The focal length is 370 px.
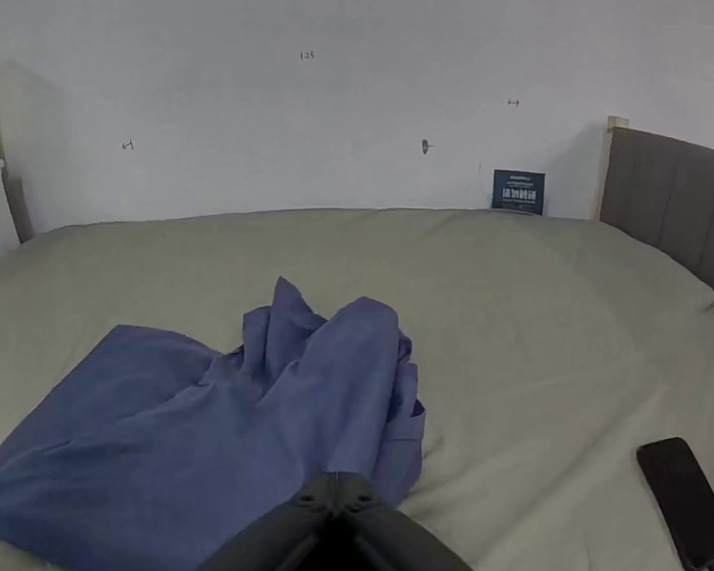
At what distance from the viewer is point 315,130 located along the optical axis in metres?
1.013

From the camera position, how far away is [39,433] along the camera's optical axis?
0.288 metres

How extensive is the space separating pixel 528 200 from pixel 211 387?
3.492ft

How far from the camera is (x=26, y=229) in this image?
45.62 inches

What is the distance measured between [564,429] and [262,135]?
1045 mm

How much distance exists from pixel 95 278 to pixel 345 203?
0.727 meters

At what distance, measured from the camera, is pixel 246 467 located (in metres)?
0.280

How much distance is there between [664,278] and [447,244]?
0.469 metres

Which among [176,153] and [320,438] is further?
[176,153]

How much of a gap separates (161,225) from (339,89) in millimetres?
658

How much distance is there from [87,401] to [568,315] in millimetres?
660

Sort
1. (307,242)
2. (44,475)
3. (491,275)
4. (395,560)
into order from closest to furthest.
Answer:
1. (395,560)
2. (44,475)
3. (491,275)
4. (307,242)

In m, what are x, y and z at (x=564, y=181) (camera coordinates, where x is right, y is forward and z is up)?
(0.665, 1.034, 0.343)

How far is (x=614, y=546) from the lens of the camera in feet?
0.644

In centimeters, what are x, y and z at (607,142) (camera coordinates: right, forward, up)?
(76.8, 91.1, 45.1)

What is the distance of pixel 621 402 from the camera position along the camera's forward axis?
333 mm

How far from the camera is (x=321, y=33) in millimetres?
886

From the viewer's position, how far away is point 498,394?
36.7 cm

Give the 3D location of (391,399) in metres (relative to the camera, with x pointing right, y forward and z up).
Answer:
(0.031, 0.316, -0.102)

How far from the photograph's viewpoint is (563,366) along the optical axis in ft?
1.300

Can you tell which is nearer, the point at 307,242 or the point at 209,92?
the point at 307,242

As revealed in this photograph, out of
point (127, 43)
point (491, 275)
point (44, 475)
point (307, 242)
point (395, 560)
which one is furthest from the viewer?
point (127, 43)

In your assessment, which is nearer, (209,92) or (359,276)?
(359,276)
